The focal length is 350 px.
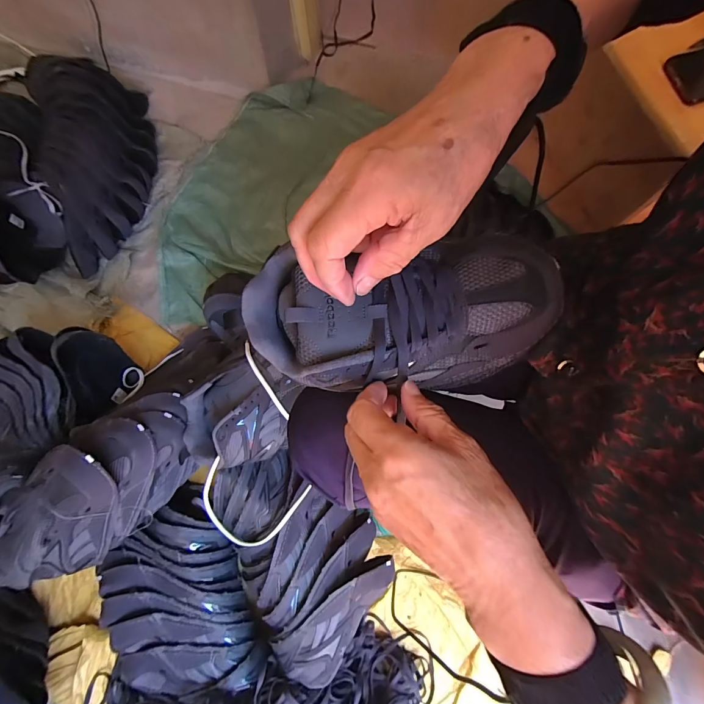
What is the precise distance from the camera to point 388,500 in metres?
0.203

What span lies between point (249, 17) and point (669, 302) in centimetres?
98.6

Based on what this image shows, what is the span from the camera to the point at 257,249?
83.2cm

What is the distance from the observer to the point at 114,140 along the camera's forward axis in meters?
0.796

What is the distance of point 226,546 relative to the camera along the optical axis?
60.6 centimetres

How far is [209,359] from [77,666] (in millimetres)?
566

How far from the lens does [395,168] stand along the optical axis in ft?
0.567

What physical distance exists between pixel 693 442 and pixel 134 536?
0.711m

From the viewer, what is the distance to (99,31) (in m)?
0.892

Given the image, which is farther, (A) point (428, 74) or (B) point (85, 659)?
(A) point (428, 74)

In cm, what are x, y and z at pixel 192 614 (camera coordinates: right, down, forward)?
(-24.3, 40.0, 53.7)

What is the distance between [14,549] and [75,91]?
35.69 inches

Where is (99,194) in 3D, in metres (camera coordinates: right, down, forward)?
(-0.507, -0.317, 0.709)

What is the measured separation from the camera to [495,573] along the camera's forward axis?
177 mm

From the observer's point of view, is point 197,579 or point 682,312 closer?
point 682,312

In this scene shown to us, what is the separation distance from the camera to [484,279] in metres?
0.259

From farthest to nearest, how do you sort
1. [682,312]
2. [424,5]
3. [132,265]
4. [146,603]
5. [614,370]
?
[424,5], [132,265], [146,603], [614,370], [682,312]

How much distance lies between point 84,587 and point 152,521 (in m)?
0.288

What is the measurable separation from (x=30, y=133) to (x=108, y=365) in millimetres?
584

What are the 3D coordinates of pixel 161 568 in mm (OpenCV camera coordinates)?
(-300, 342, 557)

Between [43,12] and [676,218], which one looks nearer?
[676,218]

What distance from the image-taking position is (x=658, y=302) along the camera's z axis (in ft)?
0.625

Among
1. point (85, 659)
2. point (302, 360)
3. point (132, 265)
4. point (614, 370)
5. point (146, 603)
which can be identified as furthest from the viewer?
point (132, 265)
